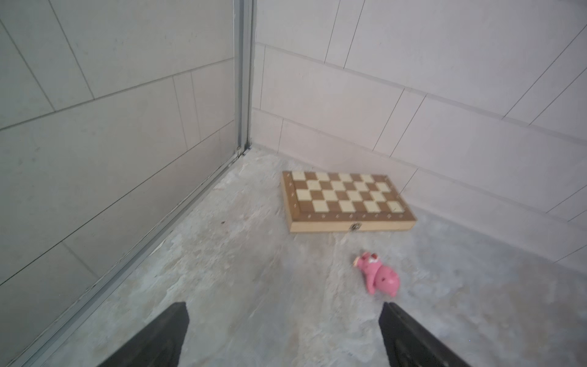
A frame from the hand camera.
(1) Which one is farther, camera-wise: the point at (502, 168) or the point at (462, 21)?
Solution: The point at (502, 168).
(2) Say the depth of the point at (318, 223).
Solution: ~338 mm.
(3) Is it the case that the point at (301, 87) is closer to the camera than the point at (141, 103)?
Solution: No.
